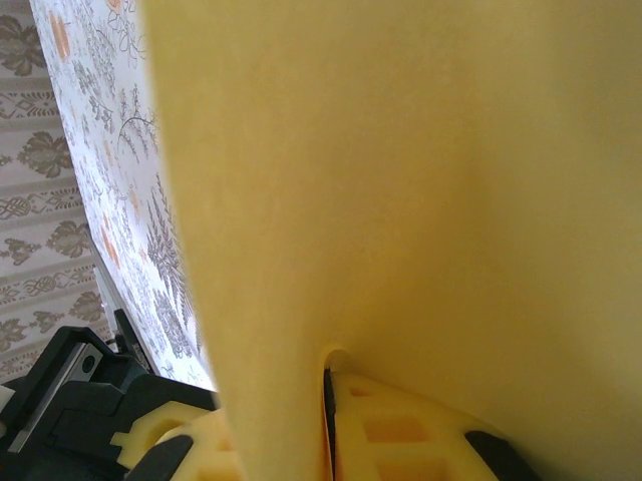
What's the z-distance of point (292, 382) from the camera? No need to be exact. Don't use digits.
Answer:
eight centimetres
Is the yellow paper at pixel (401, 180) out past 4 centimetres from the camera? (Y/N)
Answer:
Y
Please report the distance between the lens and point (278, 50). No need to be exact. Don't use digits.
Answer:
eight centimetres
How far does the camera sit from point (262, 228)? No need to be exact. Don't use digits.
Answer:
eight centimetres
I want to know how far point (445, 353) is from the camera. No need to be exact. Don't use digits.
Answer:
seven centimetres
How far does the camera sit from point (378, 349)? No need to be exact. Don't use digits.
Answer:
eight centimetres
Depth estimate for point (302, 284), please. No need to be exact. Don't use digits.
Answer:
eight centimetres
